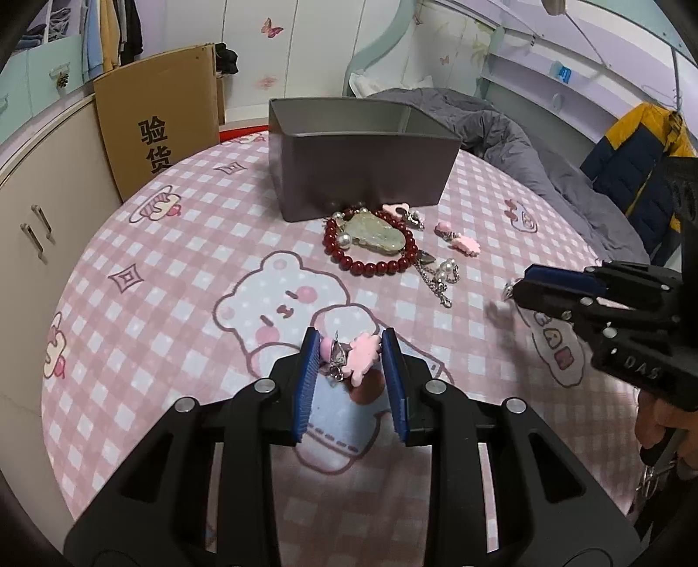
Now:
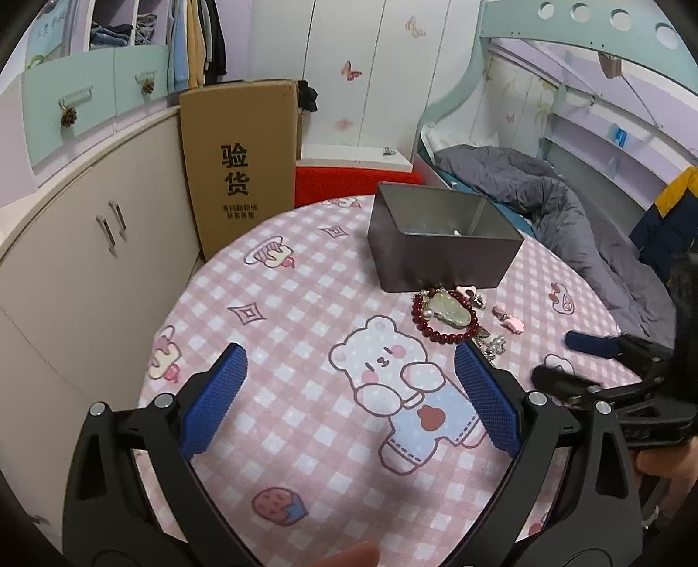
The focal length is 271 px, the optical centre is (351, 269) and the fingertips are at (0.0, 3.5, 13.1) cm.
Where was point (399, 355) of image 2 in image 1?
[307, 300]
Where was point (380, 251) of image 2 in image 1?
[278, 175]
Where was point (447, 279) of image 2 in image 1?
[369, 197]
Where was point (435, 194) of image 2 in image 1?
[348, 105]
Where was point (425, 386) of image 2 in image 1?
[350, 338]
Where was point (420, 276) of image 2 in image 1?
[333, 197]
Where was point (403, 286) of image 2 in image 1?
[310, 212]
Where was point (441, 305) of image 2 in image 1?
[363, 228]
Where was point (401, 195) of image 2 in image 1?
[300, 110]
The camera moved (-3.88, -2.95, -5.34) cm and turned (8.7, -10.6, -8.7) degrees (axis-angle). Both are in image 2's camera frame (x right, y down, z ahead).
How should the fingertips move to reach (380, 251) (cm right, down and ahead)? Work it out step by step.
Match in image 1: (278, 175)
Lens distortion: too large to triangulate
Estimated depth ~ 26.0 cm
Right of the camera = (x - centre x) * depth / focal length = (380 - 351) * 26.0 / 271 = 2.8 cm
Down from the camera = (y - centre y) * depth / focal length = (251 - 269) * 26.0 / 271 = -1.7 cm
Offset = (right, down, depth) - fingertips = (2.8, -1.7, 26.0) - (0.0, 3.5, 13.1) = (2.8, -5.2, 12.9) cm
Between the fingers? no
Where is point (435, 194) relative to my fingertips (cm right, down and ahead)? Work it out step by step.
Match in image 1: (348, 105)
Lens distortion: too large to triangulate
Estimated depth ~ 28.9 cm
Right of the camera ~ 9.5 cm
Down from the camera ~ -8.5 cm
Offset = (right, down, depth) - fingertips = (9.5, -8.5, 28.9) - (0.0, 3.5, 13.1) = (9.5, -12.0, 15.8) cm
Between the fingers? no
